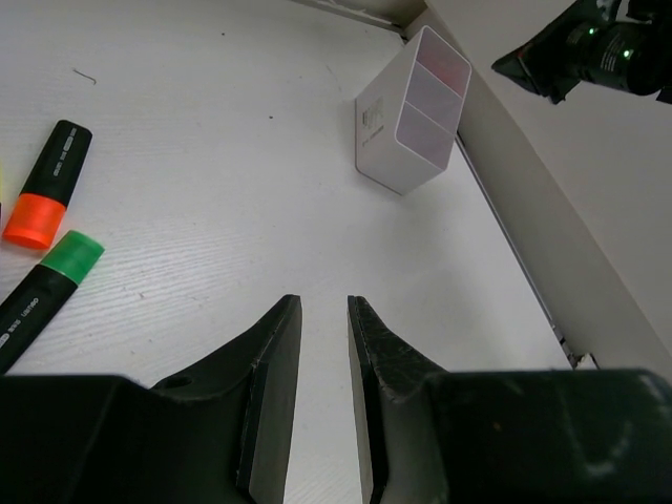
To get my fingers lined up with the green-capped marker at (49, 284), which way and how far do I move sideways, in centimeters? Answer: 17.5 cm left.
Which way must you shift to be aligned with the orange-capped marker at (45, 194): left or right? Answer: Left.
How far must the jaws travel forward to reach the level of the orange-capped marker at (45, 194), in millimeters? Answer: 124 mm.
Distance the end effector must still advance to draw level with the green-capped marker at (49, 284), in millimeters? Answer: 67 mm.
